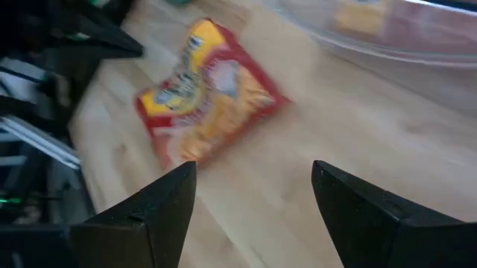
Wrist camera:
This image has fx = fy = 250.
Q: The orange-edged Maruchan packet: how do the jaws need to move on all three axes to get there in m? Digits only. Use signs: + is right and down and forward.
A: -0.026, -0.014, +0.106
